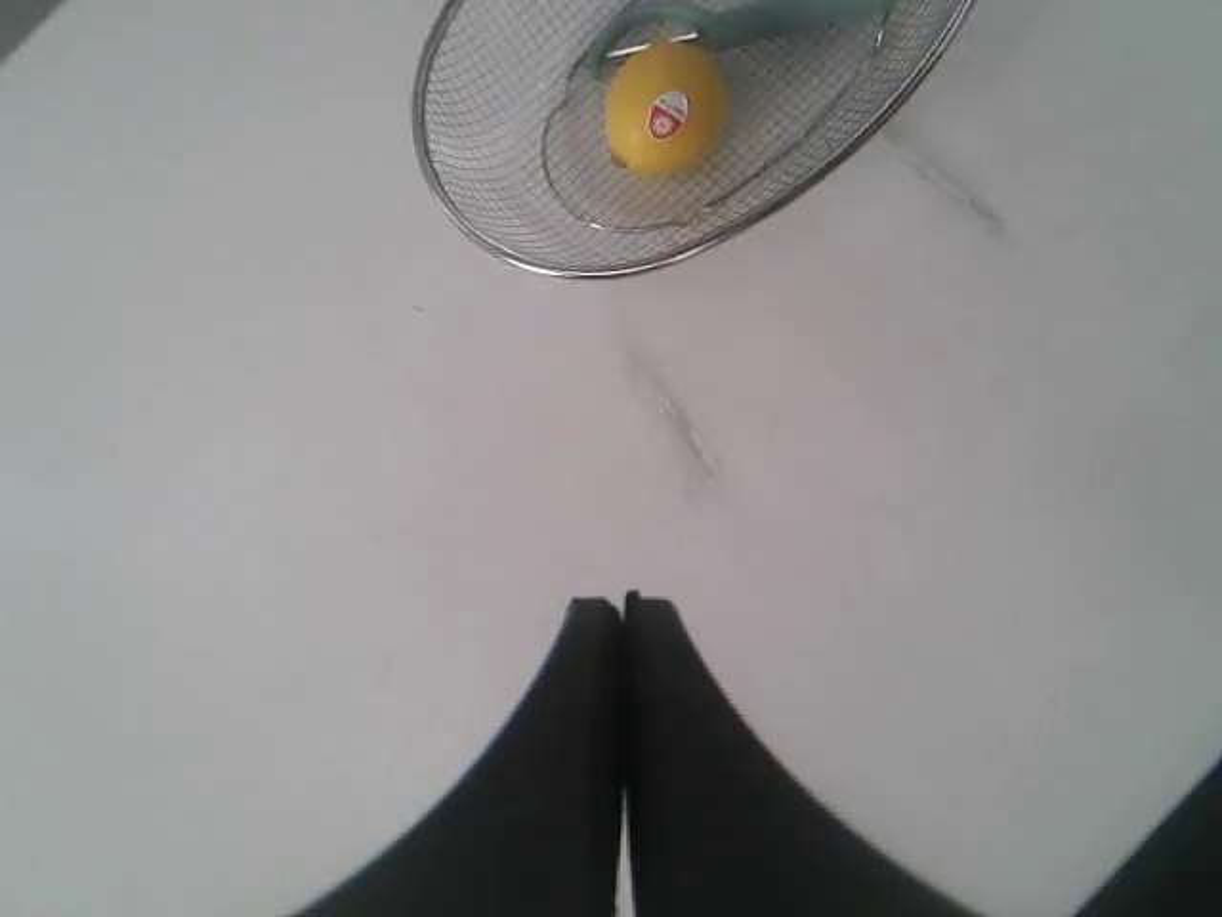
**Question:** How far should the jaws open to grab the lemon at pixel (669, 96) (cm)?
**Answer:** about 5.9 centimetres

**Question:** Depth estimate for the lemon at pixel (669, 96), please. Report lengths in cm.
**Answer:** about 43.8 centimetres

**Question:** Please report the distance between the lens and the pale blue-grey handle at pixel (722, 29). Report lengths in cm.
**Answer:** about 48.4 centimetres

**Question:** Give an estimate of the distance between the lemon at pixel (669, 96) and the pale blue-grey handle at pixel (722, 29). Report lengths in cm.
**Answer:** about 7.4 centimetres

